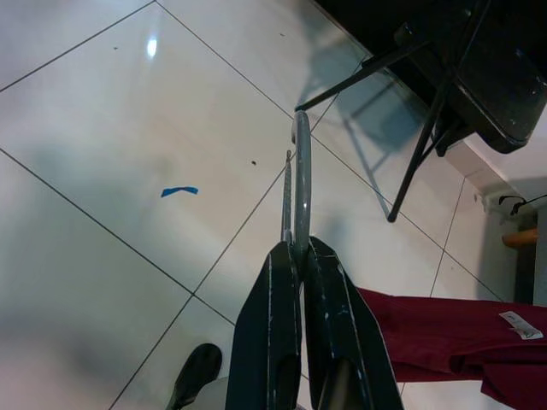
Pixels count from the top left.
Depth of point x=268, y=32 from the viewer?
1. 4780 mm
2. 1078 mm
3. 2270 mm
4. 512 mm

2.

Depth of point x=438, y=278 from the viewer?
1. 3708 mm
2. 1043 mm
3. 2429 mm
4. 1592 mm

2.

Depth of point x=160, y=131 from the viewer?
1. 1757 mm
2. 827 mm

2.

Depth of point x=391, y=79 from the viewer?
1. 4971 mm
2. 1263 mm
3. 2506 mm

2.

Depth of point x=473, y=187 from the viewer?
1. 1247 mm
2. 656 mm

1.

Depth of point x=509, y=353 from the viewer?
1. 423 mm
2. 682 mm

1.

